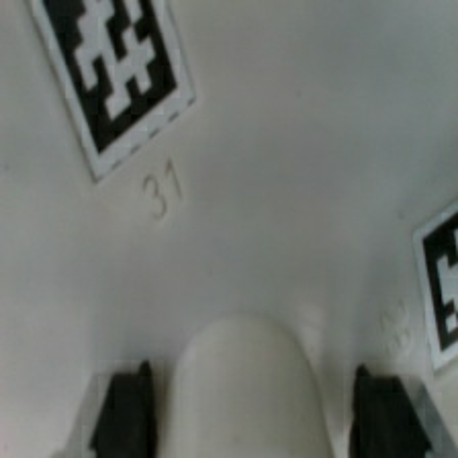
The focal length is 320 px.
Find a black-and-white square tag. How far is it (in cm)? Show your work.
Position in the image: (121, 68)
Edges: (64, 89), (179, 47)
Span in pixels = sqrt((179 - 64)^2 + (89 - 47)^2) = 122 px
True span ≈ 2.6 cm
Depth = focal length * true span / span in pixels = 320 * 2.6 / 122 = 6.8 cm
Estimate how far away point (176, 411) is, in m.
0.069
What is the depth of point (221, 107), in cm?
7.3
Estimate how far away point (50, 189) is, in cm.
7.4
